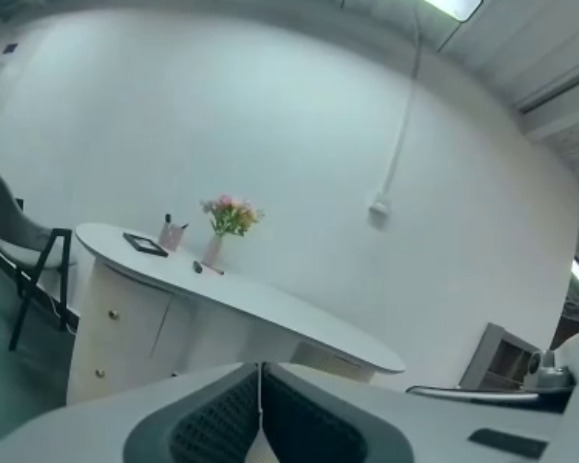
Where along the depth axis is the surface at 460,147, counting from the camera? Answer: From the lens, the surface at 460,147 is about 127.4 cm away.
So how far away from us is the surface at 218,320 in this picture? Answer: The depth of the surface at 218,320 is 111.0 cm.
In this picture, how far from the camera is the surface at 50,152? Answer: From the viewpoint of this photo, the surface at 50,152 is 109.7 cm away.
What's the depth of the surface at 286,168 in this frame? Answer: The range from the camera to the surface at 286,168 is 118.4 cm.
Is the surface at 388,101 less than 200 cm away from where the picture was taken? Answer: yes
